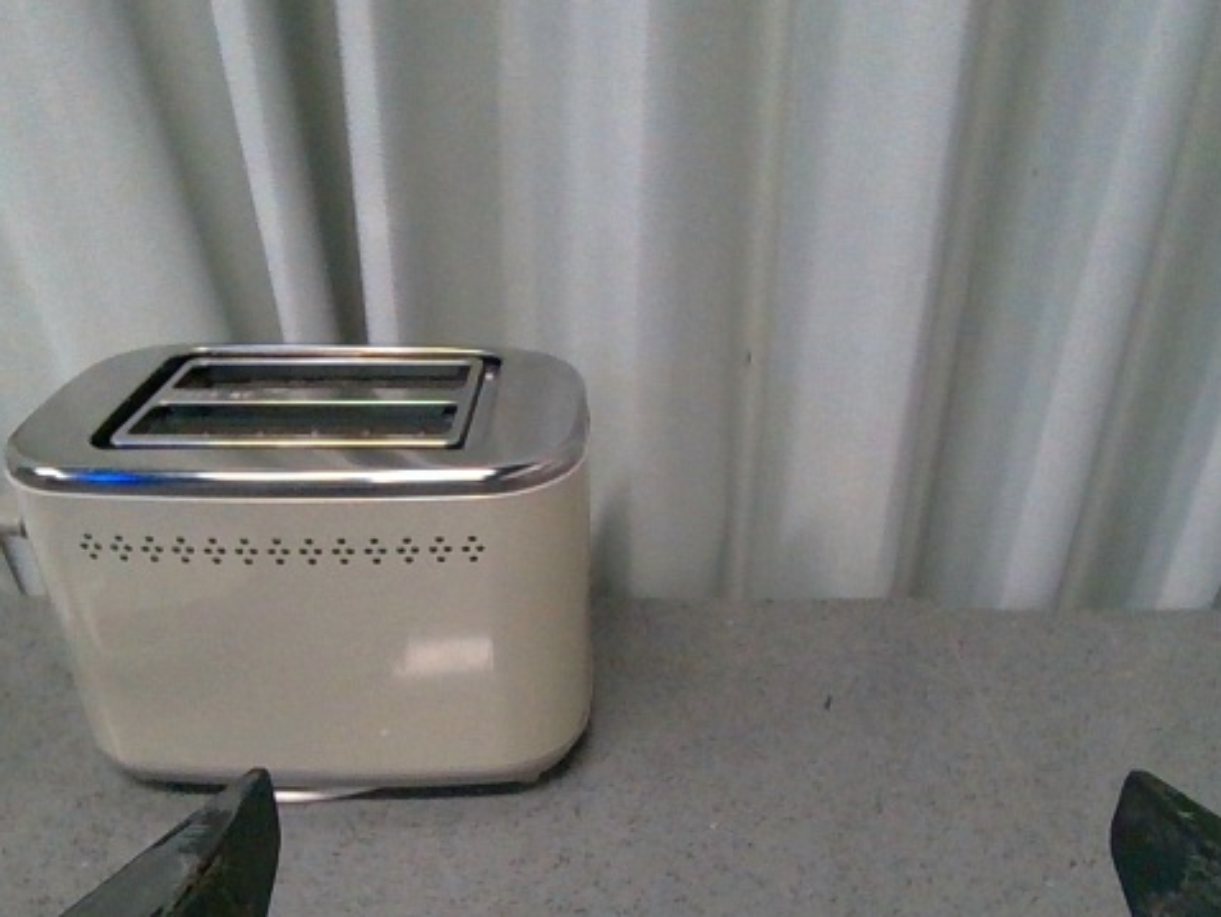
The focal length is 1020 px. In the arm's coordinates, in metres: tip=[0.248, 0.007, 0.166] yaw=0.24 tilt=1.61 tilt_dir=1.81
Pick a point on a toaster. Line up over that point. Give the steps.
Toaster: pixel (315, 555)
Where the gripper would land: below the picture
Gap right in the picture ≈ -0.126 m
Gap up in the picture ≈ 0.296 m
Picture right, in the arm's axes = (cos(yaw), sin(yaw)) = (cos(0.24), sin(0.24)) = (0.971, 0.238)
Picture up, in the arm's axes = (-sin(yaw), cos(yaw)) = (-0.238, 0.971)
Move = gap right × picture right + gap up × picture up = -0.126 × (0.971, 0.238) + 0.296 × (-0.238, 0.971) = (-0.193, 0.257) m
Target = tip + move = (0.248, 0.007) + (-0.193, 0.257) = (0.055, 0.264) m
Length of the move = √((-0.193)² + 0.257²) = 0.321 m
Already lined up (within 0.02 m)? 0.321 ≥ 0.02, so no
